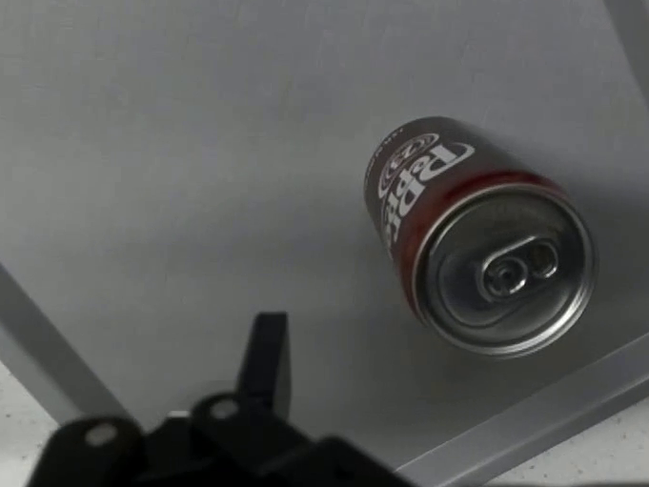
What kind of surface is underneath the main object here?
A flat grey surface with raised edges

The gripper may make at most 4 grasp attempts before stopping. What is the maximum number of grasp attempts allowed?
4 attempts

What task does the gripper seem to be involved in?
Probably picking up a soda can

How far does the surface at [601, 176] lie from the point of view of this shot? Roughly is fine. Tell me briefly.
Roughly 0.30 m.

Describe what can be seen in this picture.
A dark red Dr Pepper can with its silver top facing the camera is on a plain grey surface, with part of a black gripper at the bottom edge.

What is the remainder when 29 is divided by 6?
The remainder is 5.

